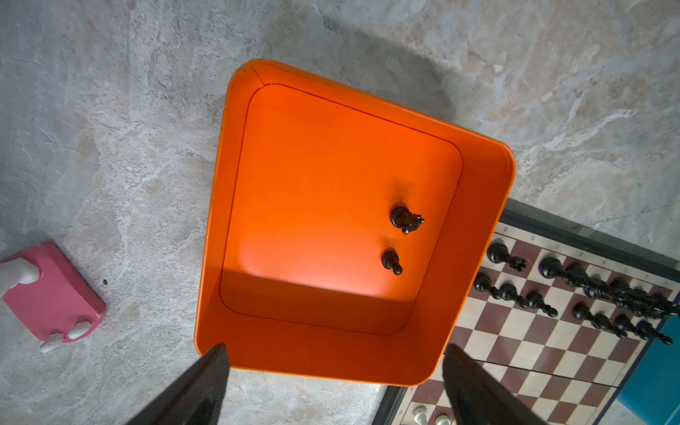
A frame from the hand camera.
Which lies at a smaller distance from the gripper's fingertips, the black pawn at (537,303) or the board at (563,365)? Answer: the black pawn
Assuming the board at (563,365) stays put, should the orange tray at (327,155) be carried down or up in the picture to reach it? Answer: down
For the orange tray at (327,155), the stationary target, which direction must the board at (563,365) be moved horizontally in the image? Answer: left
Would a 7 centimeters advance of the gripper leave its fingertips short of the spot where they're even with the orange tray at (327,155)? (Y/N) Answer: Y
